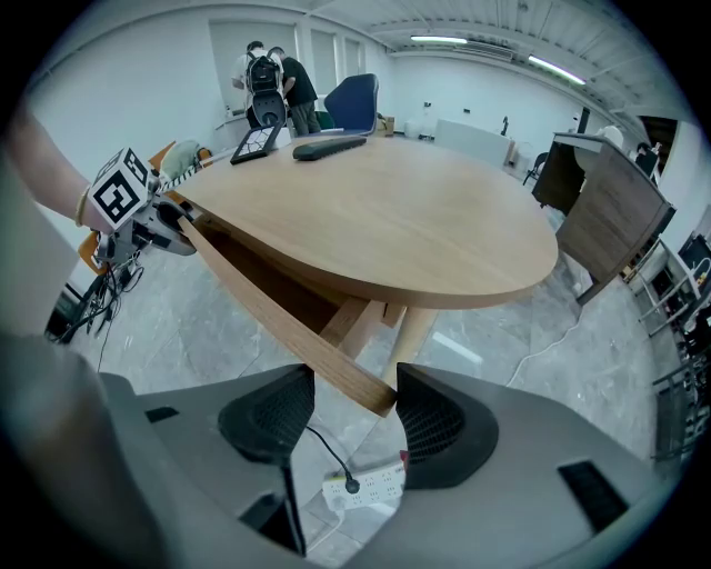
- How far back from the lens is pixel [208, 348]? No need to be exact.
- 47 centimetres
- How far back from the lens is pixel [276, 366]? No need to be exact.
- 45 centimetres
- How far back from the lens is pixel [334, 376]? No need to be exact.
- 8 centimetres
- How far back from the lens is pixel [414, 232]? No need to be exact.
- 10 centimetres
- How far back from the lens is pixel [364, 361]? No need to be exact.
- 46 centimetres
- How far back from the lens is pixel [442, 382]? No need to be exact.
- 6 centimetres
